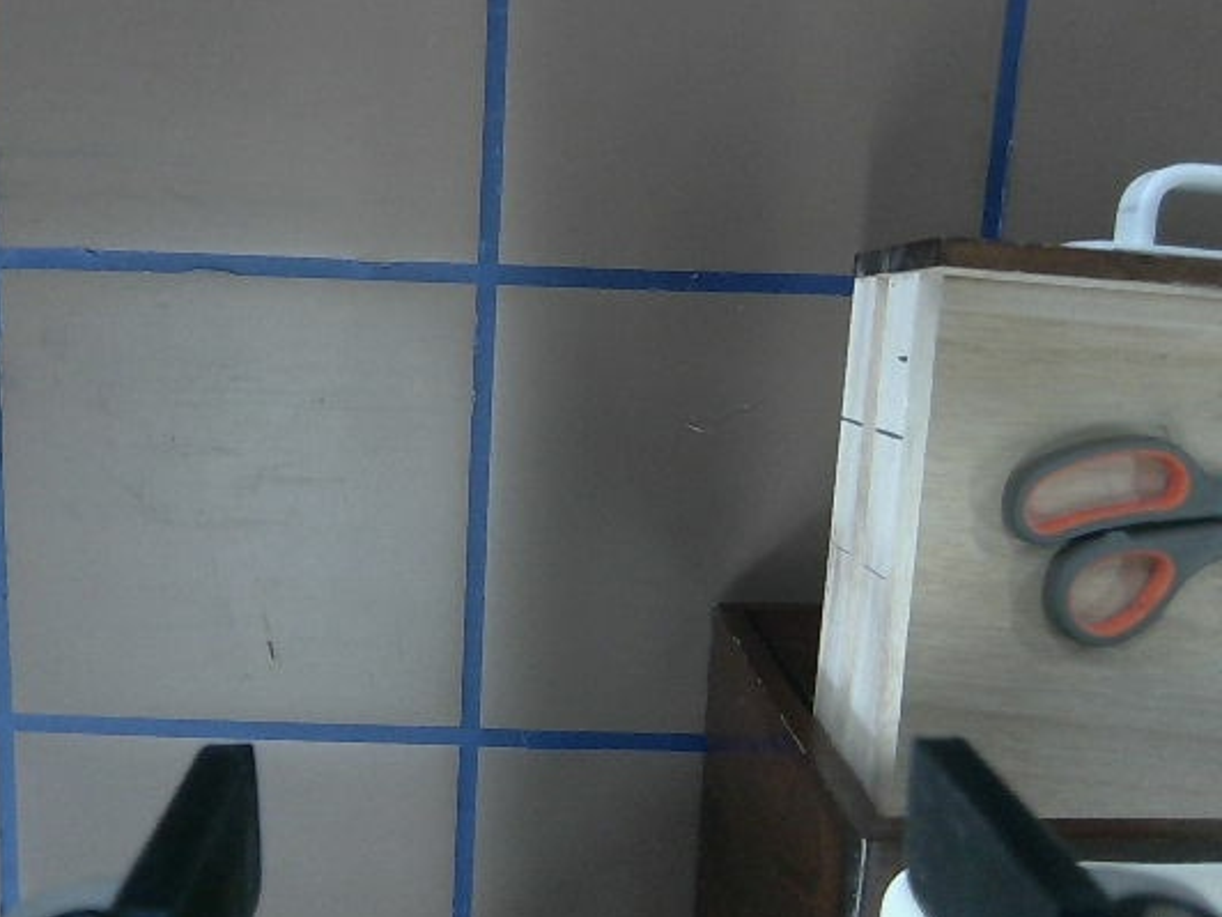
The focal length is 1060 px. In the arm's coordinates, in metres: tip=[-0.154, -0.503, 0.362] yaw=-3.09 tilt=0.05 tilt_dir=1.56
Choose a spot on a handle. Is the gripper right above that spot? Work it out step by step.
Handle: pixel (1112, 584)
Where the gripper would land: (520, 387)
Gap right in the picture ~ 0.226 m
Gap up in the picture ~ -0.060 m
Picture right, in the arm's axes = (cos(yaw), sin(yaw)) = (cos(-3.09), sin(-3.09)) = (-0.999, -0.052)
Picture up, in the arm's axes = (-sin(yaw), cos(yaw)) = (0.052, -0.999)
Move = gap right * picture right + gap up * picture up = 0.226 * (-0.999, -0.052) + (-0.060) * (0.052, -0.999) = (-0.229, 0.048) m
New position = tip + move = (-0.154, -0.503) + (-0.229, 0.048) = (-0.383, -0.455) m
Distance to move = sqrt((-0.229)**2 + 0.048**2) = 0.234 m
Lined up (within 0.02 m)? 0.234 >= 0.02, so no
